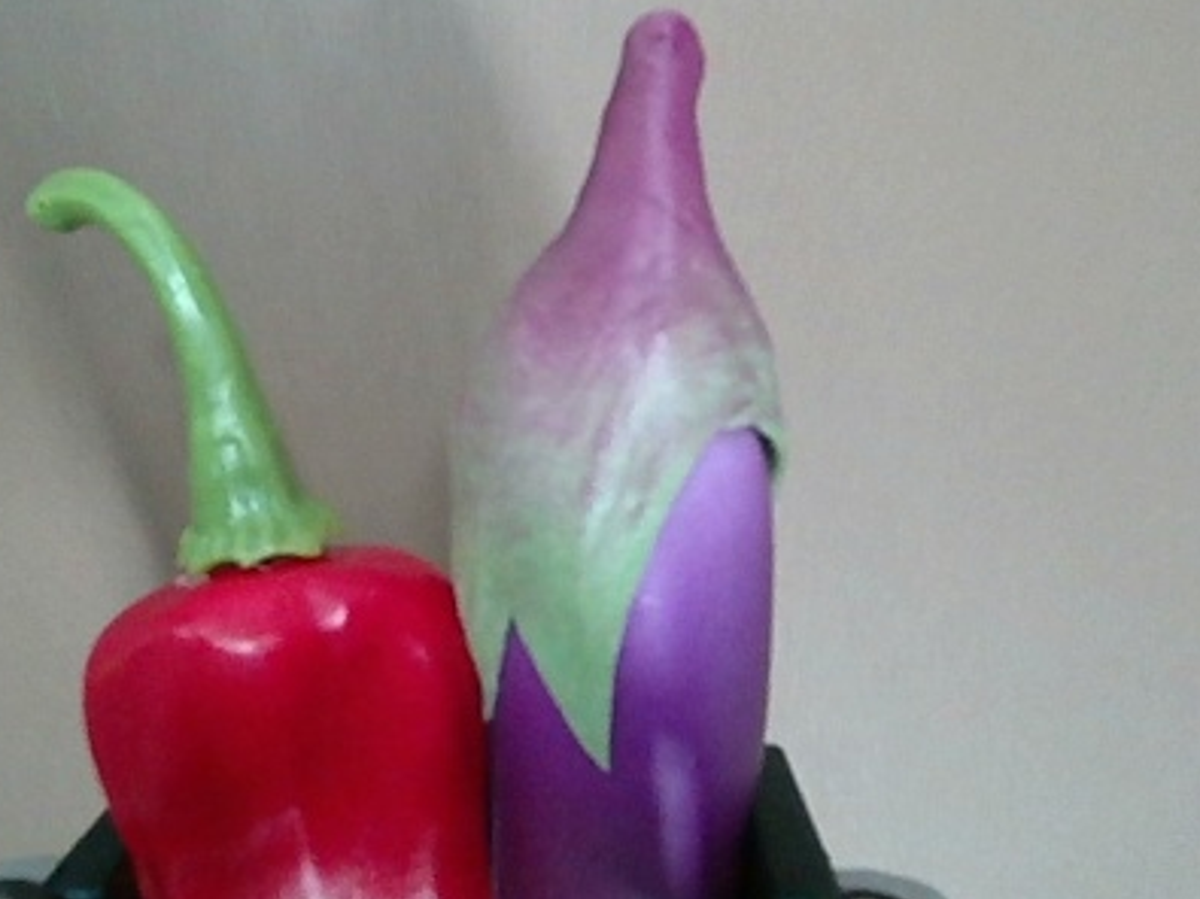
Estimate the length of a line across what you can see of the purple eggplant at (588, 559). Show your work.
Actual span ≈ 3.4 cm
Edge pixels: (453, 556), (769, 565)
Span in pixels = sqrt((769 - 453)^2 + (565 - 556)^2) = 316 px
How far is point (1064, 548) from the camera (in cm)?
24.5
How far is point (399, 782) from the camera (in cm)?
12.6
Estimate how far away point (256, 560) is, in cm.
12.9
